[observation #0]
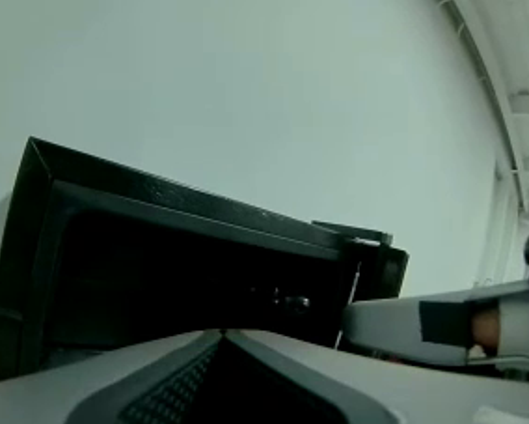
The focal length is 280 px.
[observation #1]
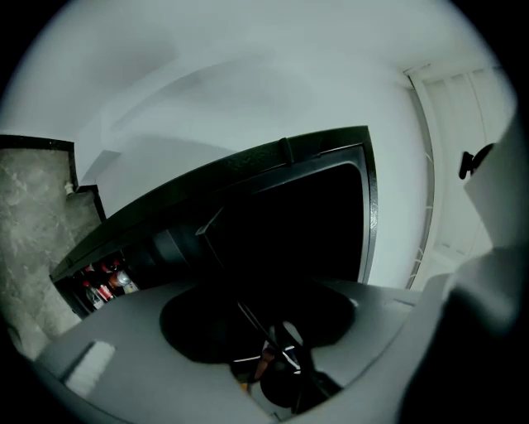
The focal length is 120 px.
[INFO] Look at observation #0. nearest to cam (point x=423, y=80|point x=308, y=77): Point x=308, y=77.
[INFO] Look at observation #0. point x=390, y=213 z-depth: 111.8 cm.
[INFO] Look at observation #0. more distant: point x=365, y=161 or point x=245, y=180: Point x=365, y=161.
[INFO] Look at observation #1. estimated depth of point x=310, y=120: 44.6 cm.
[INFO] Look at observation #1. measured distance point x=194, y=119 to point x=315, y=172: 51.5 cm.
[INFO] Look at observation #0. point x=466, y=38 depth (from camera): 161.7 cm.
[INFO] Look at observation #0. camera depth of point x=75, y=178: 14.5 cm.
